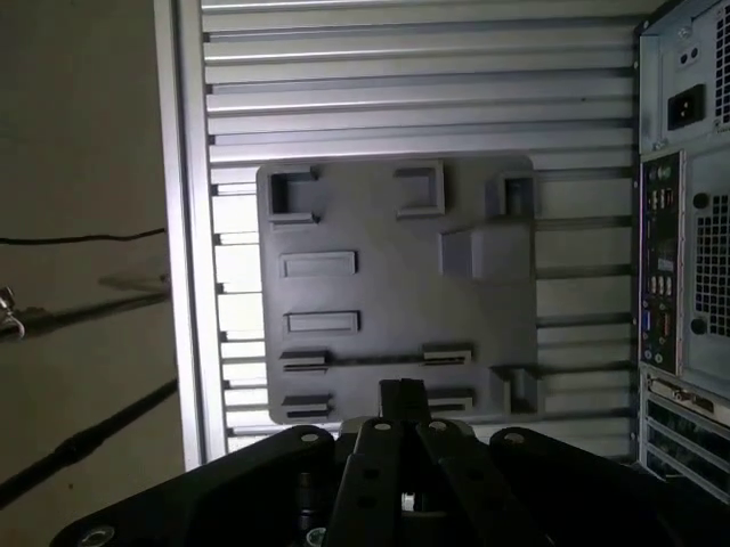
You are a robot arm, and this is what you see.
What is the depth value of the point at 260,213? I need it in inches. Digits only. 13.9
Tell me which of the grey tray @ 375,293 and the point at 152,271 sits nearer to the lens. grey tray @ 375,293
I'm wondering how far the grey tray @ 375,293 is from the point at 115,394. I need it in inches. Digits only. 43.3
